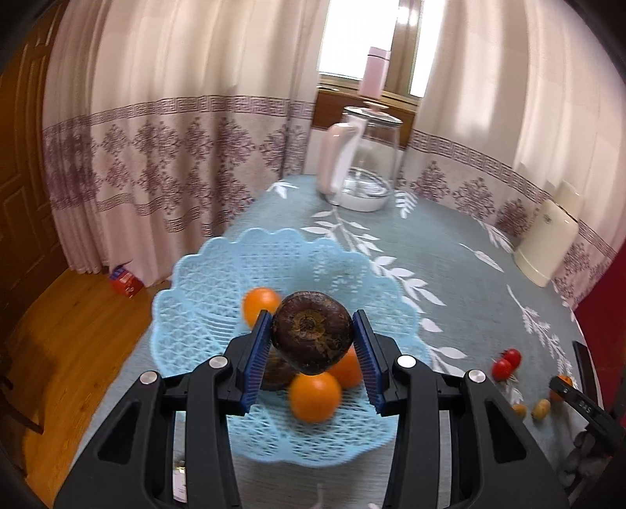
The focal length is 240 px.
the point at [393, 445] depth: 14.3 cm
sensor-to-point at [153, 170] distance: 73.3 cm
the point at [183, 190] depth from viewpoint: 69.0 cm
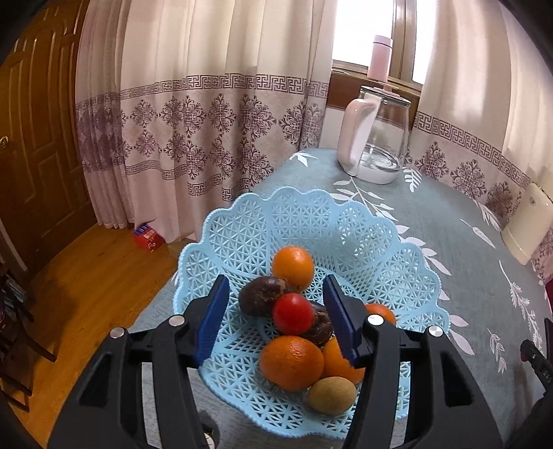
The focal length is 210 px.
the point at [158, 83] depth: 61.2 cm
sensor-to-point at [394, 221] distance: 29.4 cm
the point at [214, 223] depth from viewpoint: 16.3 cm
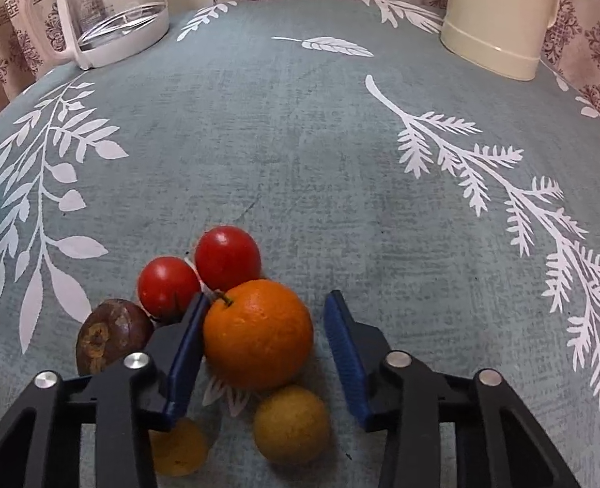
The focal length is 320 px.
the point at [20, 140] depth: 21.9 cm
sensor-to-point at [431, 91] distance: 21.6 cm
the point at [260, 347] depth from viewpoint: 9.3 cm
